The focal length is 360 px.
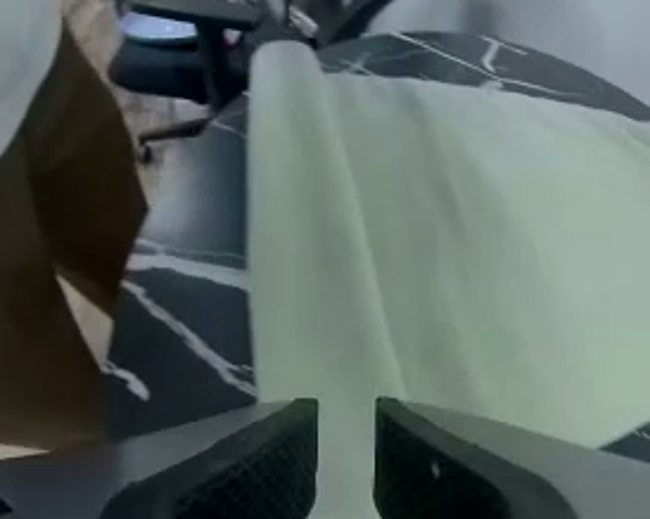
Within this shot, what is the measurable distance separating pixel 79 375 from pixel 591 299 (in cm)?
43.8

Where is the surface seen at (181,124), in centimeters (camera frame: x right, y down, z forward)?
(-49.5, -45.6, 113.2)

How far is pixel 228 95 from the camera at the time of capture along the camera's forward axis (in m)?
0.721

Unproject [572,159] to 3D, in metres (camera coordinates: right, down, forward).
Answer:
(0.238, -0.093, 0.292)

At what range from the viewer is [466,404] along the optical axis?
165mm

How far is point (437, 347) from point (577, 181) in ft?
0.736

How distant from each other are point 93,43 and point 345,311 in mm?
2219

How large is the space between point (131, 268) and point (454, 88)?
32.4 cm

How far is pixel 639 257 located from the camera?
0.237 meters

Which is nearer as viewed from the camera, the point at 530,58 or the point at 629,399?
the point at 629,399

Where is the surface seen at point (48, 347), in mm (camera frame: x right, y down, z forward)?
(-231, 77, 259)

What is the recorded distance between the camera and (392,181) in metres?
0.237

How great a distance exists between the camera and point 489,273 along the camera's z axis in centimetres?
20.9

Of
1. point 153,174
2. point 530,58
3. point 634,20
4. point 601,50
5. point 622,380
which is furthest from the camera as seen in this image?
point 153,174

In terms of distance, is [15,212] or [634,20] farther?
[634,20]

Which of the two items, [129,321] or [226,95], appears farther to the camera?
[226,95]

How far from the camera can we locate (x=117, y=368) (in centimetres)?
15.7

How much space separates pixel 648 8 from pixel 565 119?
0.498m

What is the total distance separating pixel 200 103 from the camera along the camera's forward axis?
30.13 inches

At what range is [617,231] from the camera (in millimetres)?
249

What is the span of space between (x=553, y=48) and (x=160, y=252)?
95.7cm

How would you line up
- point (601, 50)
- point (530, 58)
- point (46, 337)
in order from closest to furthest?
point (46, 337) → point (530, 58) → point (601, 50)

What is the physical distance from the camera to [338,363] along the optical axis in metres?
0.168
